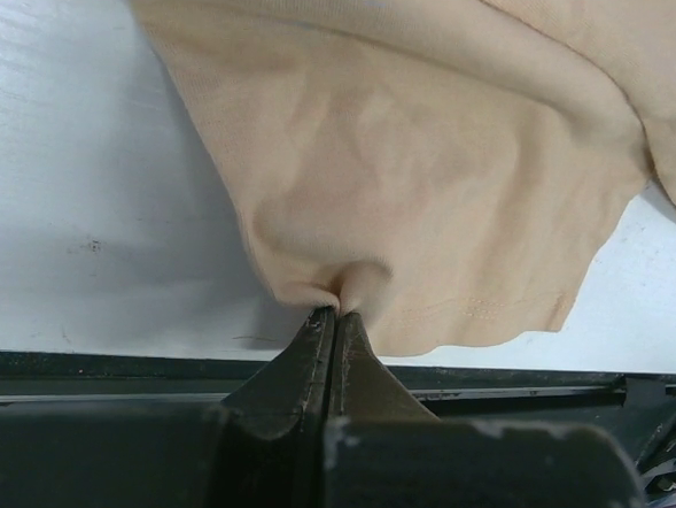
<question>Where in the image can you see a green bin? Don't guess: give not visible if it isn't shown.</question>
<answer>not visible</answer>
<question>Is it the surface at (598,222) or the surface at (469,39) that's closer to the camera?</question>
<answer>The surface at (469,39)</answer>
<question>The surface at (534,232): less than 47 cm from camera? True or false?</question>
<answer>True</answer>
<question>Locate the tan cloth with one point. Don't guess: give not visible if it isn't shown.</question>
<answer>(411,178)</answer>
